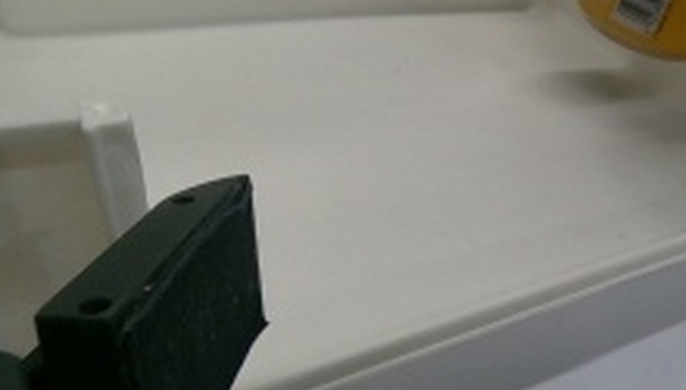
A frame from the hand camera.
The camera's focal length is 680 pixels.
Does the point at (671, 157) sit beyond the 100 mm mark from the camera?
Yes
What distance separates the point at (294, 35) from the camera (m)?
Approx. 0.303 m
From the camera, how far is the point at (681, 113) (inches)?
Approx. 11.3 in
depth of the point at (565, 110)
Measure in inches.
Approx. 11.1 in
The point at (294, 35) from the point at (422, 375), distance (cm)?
Approx. 17.8 cm
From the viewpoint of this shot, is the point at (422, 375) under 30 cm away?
Yes
